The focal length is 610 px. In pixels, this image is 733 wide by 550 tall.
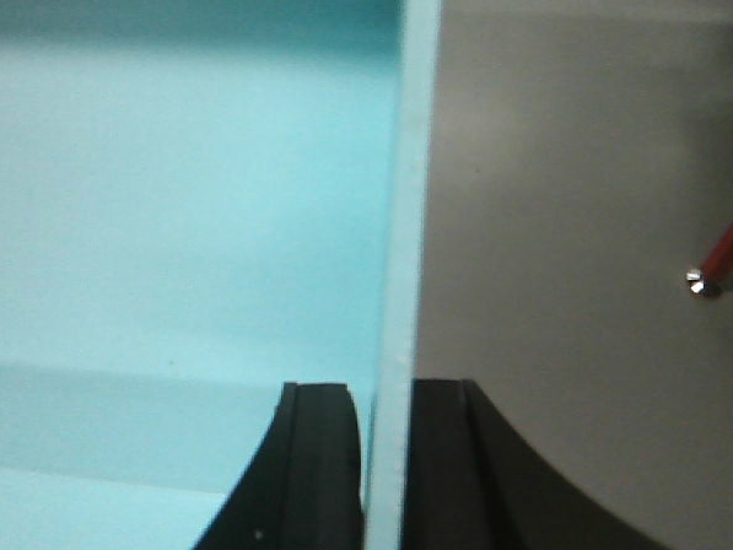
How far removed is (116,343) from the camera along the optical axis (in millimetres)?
247

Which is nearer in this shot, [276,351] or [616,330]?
[276,351]

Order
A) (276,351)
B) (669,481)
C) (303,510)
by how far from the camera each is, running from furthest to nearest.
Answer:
(669,481) → (276,351) → (303,510)

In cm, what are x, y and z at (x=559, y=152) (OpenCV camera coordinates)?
(49.0, -31.1, 153.1)

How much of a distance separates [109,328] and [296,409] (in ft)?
0.549

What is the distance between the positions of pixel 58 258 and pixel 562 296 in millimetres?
1272

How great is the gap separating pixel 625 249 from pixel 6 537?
4.612 ft

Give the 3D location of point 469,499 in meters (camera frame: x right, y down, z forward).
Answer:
(0.015, 0.032, 0.088)

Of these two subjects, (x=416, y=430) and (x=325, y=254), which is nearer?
(x=416, y=430)

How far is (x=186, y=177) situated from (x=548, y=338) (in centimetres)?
121.2

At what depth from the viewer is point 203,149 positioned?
245 mm

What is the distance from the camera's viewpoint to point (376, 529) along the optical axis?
0.299ft

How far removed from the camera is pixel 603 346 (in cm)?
133.2

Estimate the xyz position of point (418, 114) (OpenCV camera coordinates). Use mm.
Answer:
(11, -34, 128)

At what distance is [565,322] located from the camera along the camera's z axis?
1.358 metres

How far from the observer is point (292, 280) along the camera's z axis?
246mm

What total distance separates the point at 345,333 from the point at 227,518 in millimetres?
165

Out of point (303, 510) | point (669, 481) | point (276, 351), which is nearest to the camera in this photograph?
point (303, 510)

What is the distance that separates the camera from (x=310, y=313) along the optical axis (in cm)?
24.5

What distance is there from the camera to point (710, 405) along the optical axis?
1.269m

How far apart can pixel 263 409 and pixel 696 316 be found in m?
1.347

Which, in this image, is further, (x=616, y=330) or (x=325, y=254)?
(x=616, y=330)

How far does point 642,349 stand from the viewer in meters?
1.323
